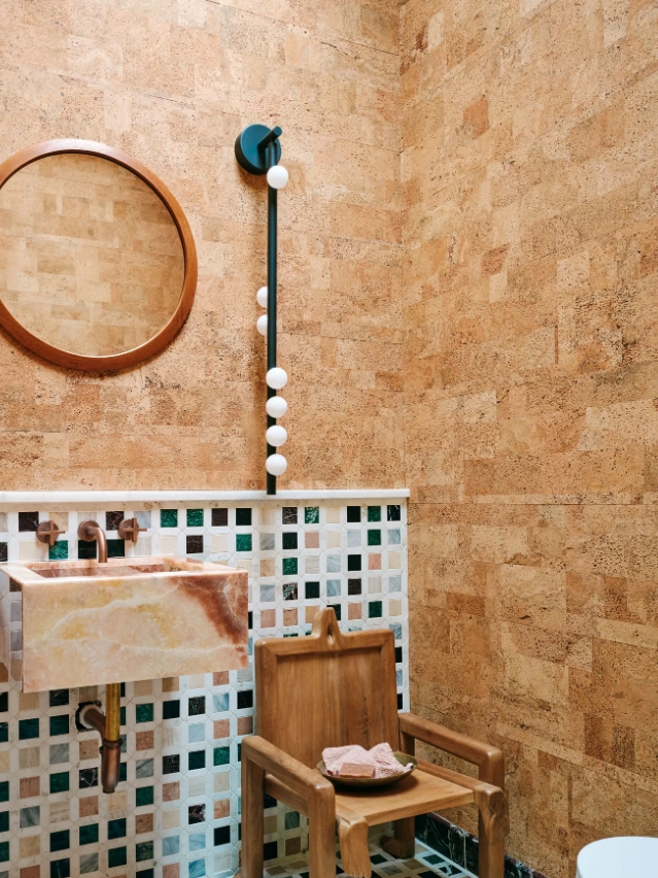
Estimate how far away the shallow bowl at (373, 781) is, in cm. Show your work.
Opposite edges: (318, 771), (417, 761)
True size ≈ 24.0 cm
Size in the image = √((417 - 318)² + (771 - 761)²) = 100 px
Focal length ≈ 760 px
Distance from the camera = focal length × true size / size in the image = 760 × 24.0 / 100 = 182.4 cm
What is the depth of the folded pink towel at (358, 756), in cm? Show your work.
Opposite edges: (324, 767), (400, 762)
True size ≈ 18.5 cm
Size in the image = √((400 - 324)² + (767 - 762)²) = 76 px
Distance from the camera = focal length × true size / size in the image = 760 × 18.5 / 76 = 185.0 cm
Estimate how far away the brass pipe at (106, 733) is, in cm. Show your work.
Opposite edges: (107, 684), (110, 793)
True size ≈ 24.6 cm
Size in the image = √((110 - 107)² + (793 - 684)²) = 109 px
Distance from the camera = focal length × true size / size in the image = 760 × 24.6 / 109 = 171.5 cm
